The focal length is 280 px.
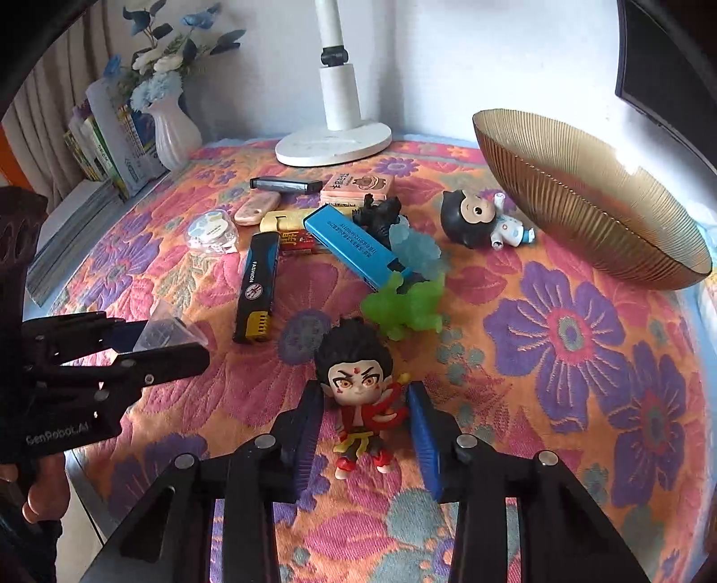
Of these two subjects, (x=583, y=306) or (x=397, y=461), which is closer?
(x=397, y=461)

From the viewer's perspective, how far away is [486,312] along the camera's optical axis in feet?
0.492

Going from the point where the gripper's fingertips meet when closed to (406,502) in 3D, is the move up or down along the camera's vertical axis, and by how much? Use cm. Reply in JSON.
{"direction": "down", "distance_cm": 4.2}

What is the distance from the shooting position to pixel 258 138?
37.8cm

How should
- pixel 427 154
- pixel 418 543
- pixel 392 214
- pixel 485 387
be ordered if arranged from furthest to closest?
pixel 427 154, pixel 392 214, pixel 485 387, pixel 418 543

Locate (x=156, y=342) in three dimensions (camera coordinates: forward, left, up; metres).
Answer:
(0.116, 0.108, -0.013)

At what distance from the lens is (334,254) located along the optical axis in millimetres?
190

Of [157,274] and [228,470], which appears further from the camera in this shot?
[157,274]

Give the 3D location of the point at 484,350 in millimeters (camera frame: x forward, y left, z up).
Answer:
(137, -66, -17)

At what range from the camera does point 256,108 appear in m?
0.390

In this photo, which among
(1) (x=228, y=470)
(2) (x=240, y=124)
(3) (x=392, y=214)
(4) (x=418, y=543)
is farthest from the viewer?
(2) (x=240, y=124)

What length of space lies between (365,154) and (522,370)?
0.277m

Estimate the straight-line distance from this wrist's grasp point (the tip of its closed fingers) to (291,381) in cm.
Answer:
3.8

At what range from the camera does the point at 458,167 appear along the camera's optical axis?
0.260m

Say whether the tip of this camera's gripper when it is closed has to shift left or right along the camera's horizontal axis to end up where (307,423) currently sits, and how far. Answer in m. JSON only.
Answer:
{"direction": "left", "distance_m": 0.020}

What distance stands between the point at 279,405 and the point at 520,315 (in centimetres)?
14.4

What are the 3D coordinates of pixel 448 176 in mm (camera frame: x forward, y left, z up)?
(250, -90, 147)

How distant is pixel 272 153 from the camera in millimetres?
327

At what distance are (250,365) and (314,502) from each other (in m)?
0.081

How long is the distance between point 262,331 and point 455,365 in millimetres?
105

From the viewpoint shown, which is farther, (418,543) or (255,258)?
(255,258)

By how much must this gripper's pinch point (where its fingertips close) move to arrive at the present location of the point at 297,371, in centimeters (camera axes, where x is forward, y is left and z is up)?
(1.1, 3.5, 0.8)

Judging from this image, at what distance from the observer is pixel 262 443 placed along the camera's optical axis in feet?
0.243

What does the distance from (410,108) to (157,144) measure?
459 mm

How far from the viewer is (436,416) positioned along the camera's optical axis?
93mm

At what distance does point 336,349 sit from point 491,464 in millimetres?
76

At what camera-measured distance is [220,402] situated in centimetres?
13.1
